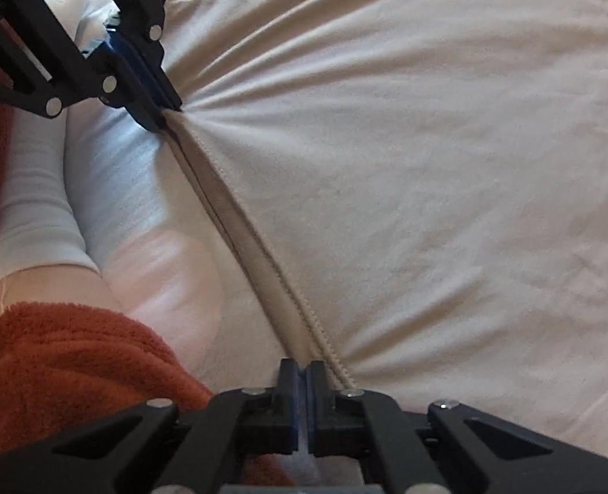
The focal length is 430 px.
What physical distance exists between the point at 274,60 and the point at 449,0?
0.386ft

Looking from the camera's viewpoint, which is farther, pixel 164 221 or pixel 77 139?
pixel 77 139

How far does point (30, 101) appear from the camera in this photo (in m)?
0.12

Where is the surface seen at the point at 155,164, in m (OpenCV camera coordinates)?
(-0.074, -0.042, 0.205)

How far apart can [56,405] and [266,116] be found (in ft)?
0.51

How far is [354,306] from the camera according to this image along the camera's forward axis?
6.71 inches

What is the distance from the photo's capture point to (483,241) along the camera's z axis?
176 mm

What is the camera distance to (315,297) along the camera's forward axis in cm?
17.3

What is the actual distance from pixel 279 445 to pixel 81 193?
0.18 meters

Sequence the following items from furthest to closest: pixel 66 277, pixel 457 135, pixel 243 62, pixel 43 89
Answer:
pixel 243 62 > pixel 457 135 > pixel 66 277 > pixel 43 89

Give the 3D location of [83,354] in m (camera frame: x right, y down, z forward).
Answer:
(-0.068, 0.032, 0.118)

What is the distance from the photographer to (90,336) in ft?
0.42

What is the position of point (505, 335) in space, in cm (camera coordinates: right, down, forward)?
(8.4, 3.6, 16.3)

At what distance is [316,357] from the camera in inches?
6.55

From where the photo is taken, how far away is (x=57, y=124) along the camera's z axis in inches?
8.62

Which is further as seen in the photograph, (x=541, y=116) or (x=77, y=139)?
(x=77, y=139)

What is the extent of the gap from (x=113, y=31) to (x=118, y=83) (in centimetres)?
2.2

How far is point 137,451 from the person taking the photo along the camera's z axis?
2.55 inches

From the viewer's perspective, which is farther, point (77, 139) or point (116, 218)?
point (77, 139)

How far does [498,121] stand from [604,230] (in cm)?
7.6

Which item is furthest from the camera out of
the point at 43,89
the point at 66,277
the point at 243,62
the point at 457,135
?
the point at 243,62

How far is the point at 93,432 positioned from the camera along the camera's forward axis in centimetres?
7.0
